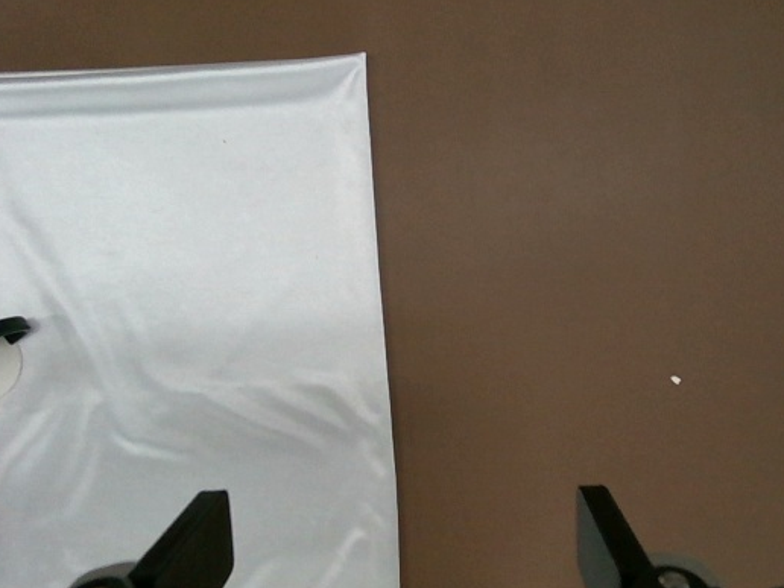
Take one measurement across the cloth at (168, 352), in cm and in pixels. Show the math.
Real size ≈ 37.1 cm
Opposite edges: (24, 357), (383, 347)
Size in pixels = √((383 − 24)² + (357 − 347)²) = 359 px
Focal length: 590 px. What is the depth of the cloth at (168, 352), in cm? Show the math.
Depth = focal length × real size / size in pixels = 590 × 37.1 / 359 = 61.0 cm
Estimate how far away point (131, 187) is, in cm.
59.3
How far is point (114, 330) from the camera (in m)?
0.60
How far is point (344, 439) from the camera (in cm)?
61.1
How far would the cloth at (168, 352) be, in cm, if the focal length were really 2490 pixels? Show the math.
Depth = focal length × real size / size in pixels = 2490 × 37.1 / 359 = 257.3 cm
